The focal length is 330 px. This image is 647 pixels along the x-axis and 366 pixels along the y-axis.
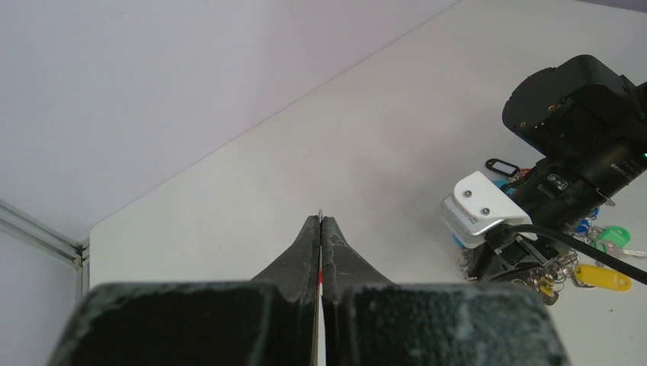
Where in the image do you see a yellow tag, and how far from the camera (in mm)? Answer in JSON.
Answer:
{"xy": [603, 275], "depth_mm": 353}

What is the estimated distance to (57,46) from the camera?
0.485m

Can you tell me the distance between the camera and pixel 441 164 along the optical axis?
0.513 metres

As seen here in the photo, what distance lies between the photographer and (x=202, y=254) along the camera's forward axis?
0.541m

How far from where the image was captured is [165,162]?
2.193ft

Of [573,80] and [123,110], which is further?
[123,110]

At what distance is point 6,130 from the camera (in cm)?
51.2

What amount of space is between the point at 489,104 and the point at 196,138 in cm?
55.8

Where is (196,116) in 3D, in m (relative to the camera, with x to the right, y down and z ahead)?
(-0.256, -0.137, 0.647)

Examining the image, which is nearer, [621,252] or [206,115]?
[621,252]

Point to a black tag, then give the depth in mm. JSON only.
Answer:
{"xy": [501, 165], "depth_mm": 479}

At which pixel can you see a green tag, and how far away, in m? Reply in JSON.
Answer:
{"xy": [616, 235], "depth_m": 0.374}

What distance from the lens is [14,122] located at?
51.1 centimetres

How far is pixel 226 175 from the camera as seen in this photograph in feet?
2.120

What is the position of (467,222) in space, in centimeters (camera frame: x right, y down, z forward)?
(10.8, 2.8, 25.2)

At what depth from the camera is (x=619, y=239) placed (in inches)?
14.62

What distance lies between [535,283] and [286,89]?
1.862 feet

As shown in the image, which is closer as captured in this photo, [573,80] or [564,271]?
[573,80]

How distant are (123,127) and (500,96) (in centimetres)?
67.3

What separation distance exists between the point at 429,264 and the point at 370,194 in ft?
0.473
